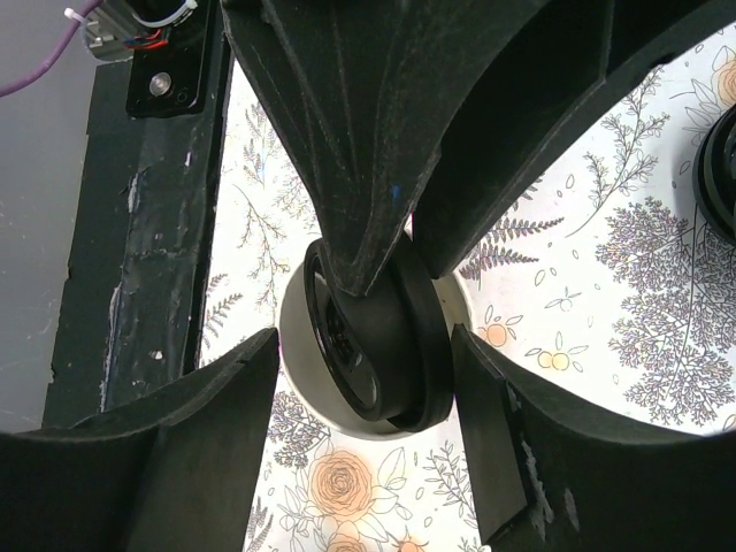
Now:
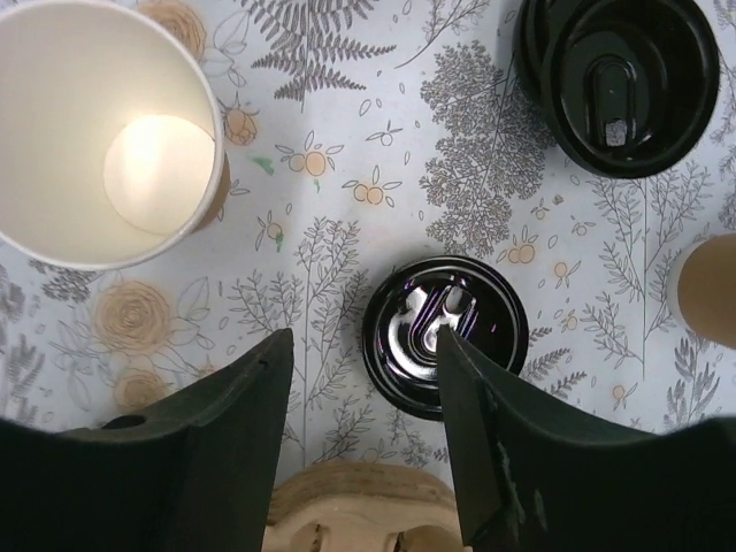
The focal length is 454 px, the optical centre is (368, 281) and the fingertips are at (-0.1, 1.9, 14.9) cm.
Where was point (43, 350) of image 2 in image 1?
[272, 511]
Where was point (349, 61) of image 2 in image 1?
[519, 238]
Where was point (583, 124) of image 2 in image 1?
out of view
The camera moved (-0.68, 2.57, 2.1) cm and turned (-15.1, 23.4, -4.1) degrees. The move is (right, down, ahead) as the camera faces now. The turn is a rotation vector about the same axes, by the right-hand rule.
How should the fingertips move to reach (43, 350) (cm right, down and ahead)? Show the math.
Same point in image 1: (272, 511)
Lens distortion: small, but there's too little parallax to triangulate reliably
Depth ≈ 23.5 cm
Right of the camera ≈ -17.1 cm
Down from the camera ≈ 3.6 cm
From the fingertips = (right, down, depth) − fingertips = (-17.1, 3.6, 23.5) − (-0.1, 1.9, 14.9) = (-17.0, 1.7, 8.6) cm
Is that point where the fingertips would close? no
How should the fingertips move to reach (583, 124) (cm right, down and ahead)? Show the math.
Same point in image 1: out of view, so can't triangulate
Depth ≈ 22.2 cm
Right of the camera ≈ 10.7 cm
Down from the camera ≈ -7.7 cm
From the fingertips = (right, down, depth) − fingertips = (10.7, -7.7, 22.2) − (-0.1, 1.9, 14.9) = (10.8, -9.6, 7.3) cm
Is that point where the fingertips would close? no
